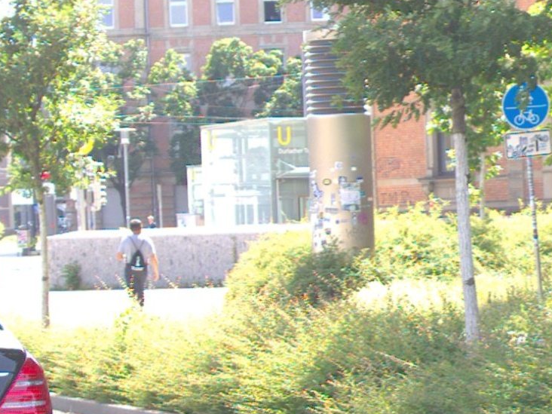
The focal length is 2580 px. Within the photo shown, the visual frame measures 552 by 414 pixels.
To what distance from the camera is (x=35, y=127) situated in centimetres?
2901

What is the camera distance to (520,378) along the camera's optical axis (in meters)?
16.3

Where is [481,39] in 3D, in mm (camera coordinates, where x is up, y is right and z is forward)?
(1177, 1459, 18316)

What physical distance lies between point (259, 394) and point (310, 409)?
67 centimetres

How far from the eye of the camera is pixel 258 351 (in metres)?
21.1

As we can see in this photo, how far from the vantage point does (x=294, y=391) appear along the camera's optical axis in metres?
19.7

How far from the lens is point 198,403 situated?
22077 mm

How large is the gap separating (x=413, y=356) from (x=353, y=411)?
592 mm

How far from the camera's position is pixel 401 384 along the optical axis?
17835 mm

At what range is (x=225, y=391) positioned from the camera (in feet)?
69.4

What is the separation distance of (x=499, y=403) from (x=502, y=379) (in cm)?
21

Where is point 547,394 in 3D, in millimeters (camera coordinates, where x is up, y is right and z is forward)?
(-1125, 1641, 15574)

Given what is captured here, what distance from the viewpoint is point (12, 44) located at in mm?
27712

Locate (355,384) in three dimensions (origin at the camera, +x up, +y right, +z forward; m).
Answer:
(-1.31, 0.59, 19.14)

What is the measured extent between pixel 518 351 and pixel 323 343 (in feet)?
10.8

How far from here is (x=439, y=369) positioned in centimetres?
1836

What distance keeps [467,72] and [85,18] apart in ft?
36.4
